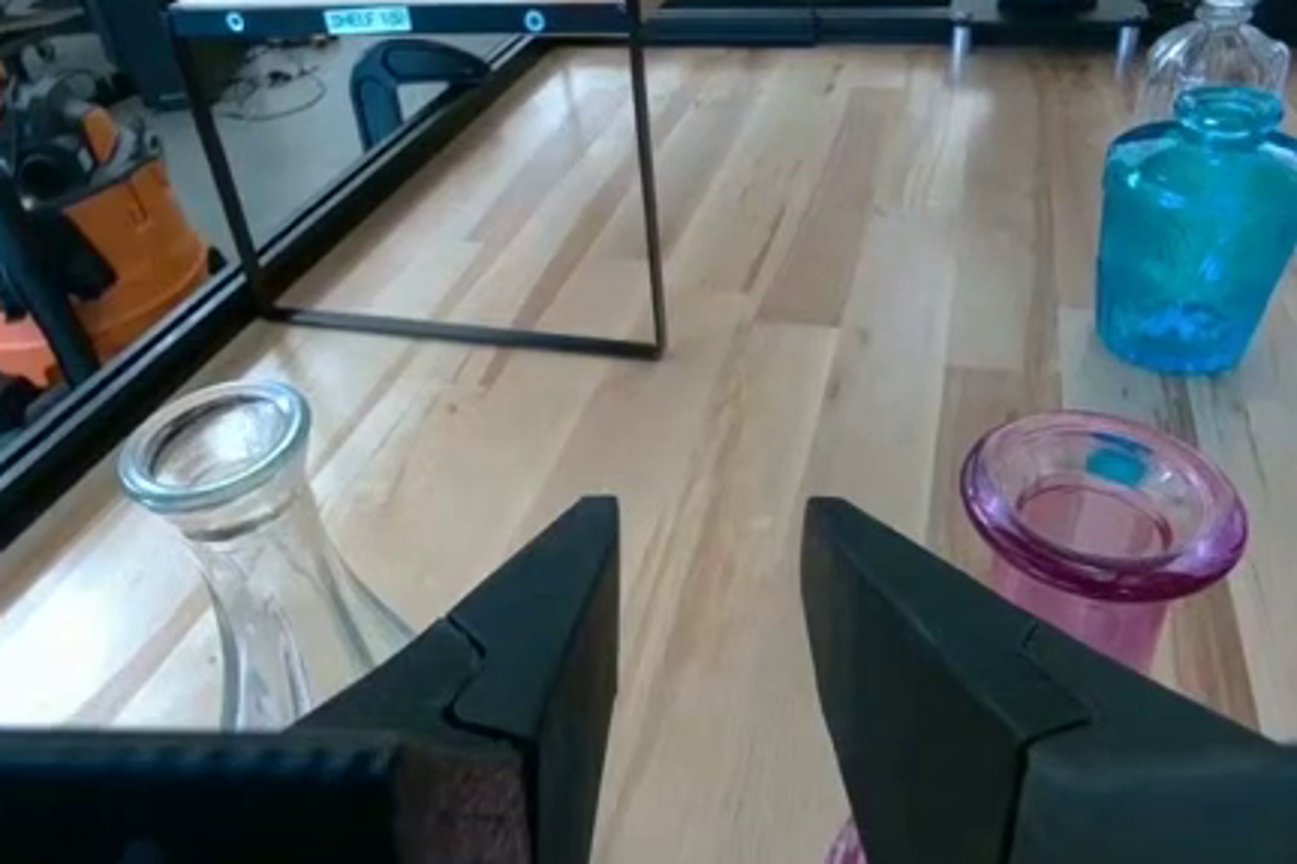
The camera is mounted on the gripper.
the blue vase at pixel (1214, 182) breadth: 6.8 cm
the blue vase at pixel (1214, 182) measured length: 10.5 cm
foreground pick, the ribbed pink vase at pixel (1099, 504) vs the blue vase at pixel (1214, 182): the ribbed pink vase
